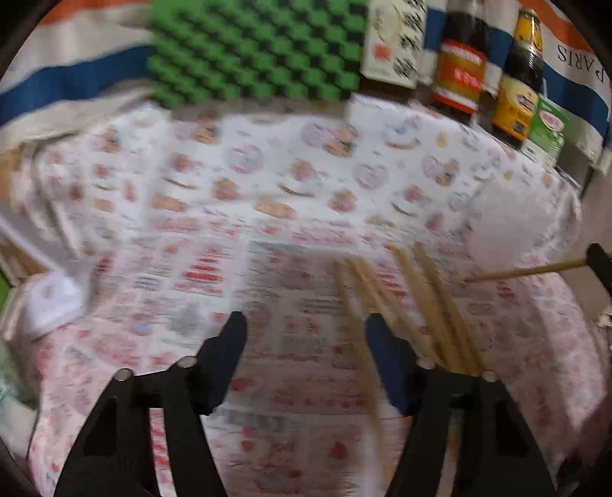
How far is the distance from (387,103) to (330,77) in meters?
0.069

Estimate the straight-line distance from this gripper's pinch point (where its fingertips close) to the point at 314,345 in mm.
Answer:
50

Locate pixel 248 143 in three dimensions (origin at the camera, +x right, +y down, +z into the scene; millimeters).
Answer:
(-54, -108, 204)

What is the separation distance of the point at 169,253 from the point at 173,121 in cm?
13.8

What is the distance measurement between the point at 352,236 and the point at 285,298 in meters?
0.111

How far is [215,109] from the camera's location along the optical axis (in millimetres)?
176

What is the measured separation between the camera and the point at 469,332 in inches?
6.91

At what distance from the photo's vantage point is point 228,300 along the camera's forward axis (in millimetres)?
190

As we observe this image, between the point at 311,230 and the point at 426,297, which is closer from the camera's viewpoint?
the point at 426,297

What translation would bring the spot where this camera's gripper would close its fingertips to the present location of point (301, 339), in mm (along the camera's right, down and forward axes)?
(-2, 29, 40)

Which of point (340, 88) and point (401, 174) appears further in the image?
point (401, 174)

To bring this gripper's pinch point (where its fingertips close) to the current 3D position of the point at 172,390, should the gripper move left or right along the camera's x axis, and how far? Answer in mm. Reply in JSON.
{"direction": "left", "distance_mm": 40}

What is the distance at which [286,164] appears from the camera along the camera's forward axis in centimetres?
22.4

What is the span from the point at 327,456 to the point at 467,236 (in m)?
0.320

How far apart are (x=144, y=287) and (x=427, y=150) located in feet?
1.052

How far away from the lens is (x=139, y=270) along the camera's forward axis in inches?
8.05

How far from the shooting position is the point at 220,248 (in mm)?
233

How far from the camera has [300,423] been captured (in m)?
0.124

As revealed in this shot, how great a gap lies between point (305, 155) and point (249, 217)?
0.328 ft

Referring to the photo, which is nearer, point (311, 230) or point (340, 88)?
point (340, 88)

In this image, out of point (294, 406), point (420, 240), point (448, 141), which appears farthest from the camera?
point (420, 240)

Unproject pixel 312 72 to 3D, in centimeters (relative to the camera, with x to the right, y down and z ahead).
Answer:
(0.6, -14.1, 14.1)

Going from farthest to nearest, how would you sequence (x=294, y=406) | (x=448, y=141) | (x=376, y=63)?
1. (x=448, y=141)
2. (x=376, y=63)
3. (x=294, y=406)

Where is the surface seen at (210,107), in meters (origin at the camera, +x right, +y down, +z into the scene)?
(-0.088, -0.137, 0.173)

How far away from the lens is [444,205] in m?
0.259

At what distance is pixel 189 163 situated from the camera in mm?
213

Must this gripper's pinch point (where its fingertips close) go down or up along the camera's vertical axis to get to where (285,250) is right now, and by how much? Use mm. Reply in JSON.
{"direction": "up", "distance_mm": 39}
